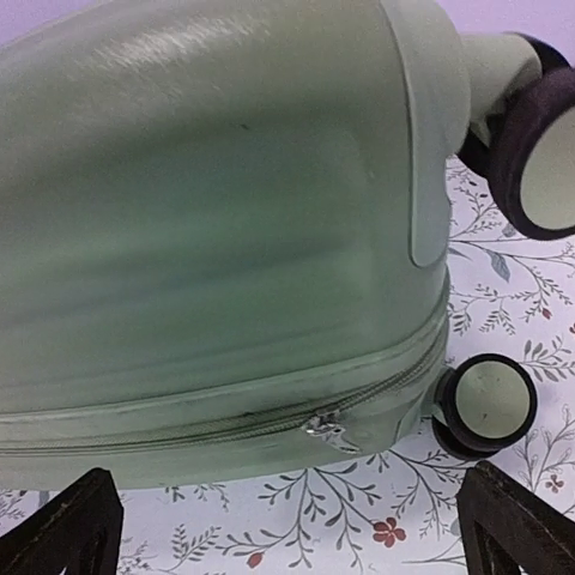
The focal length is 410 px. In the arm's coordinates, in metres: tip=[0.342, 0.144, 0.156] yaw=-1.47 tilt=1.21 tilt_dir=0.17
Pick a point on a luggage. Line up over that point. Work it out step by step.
Luggage: pixel (175, 209)
Spot straight below the gripper: (335, 552)
Error right in the image ≈ -0.014 m
Error up in the image ≈ 0.047 m
Image right, in the arm's axes = (cos(yaw), sin(yaw)) = (cos(-1.47), sin(-1.47)) = (0.101, -0.995)
Image up, in the arm's axes = (-sin(yaw), cos(yaw)) = (0.995, 0.101)
Move = error right × image right + error up × image up = -0.014 × (0.101, -0.995) + 0.047 × (0.995, 0.101) = (0.045, 0.019) m
Goal = tip + move = (0.342, 0.144) + (0.045, 0.019) = (0.387, 0.163) m
Length of the move = √(0.045² + 0.019²) = 0.049 m
Lined up to begin with (within 0.02 m)? 0.049 ≥ 0.02, so no
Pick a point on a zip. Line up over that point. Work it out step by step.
Zip: pixel (321, 424)
Spot straight below the gripper: (335, 552)
Error right in the image ≈ 0.006 m (measured parallel to the ground, though from here the point appears left of the landing spot)
Error up in the image ≈ 0.038 m
Image right, in the arm's axes = (cos(yaw), sin(yaw)) = (cos(-1.47), sin(-1.47)) = (0.101, -0.995)
Image up, in the arm's axes = (-sin(yaw), cos(yaw)) = (0.995, 0.101)
Move = error right × image right + error up × image up = 0.006 × (0.101, -0.995) + 0.038 × (0.995, 0.101) = (0.038, -0.002) m
Goal = tip + move = (0.342, 0.144) + (0.038, -0.002) = (0.380, 0.142) m
Length of the move = √(0.038² + (-0.002)²) = 0.038 m
Lined up to begin with (within 0.02 m)? 0.038 ≥ 0.02, so no
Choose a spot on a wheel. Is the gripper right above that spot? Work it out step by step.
Wheel: pixel (486, 401)
Spot straight below the gripper: (335, 552)
Error right in the image ≈ 0.092 m
Error up in the image ≈ 0.062 m
Image right, in the arm's axes = (cos(yaw), sin(yaw)) = (cos(-1.47), sin(-1.47)) = (0.101, -0.995)
Image up, in the arm's axes = (-sin(yaw), cos(yaw)) = (0.995, 0.101)
Move = error right × image right + error up × image up = 0.092 × (0.101, -0.995) + 0.062 × (0.995, 0.101) = (0.071, -0.085) m
Goal = tip + move = (0.342, 0.144) + (0.071, -0.085) = (0.413, 0.059) m
Length of the move = √(0.071² + (-0.085)²) = 0.111 m
Lined up (within 0.02 m)? 0.111 ≥ 0.02, so no
